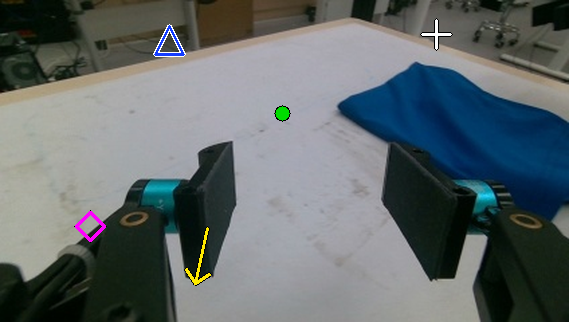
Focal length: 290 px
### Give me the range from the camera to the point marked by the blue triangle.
2.302m.

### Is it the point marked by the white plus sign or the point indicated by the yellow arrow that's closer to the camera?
The point indicated by the yellow arrow.

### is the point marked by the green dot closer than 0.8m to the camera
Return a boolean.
True

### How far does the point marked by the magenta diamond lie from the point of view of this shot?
0.209m.

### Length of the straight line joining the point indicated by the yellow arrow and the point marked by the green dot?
0.213m.

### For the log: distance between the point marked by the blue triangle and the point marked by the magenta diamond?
2.446m.

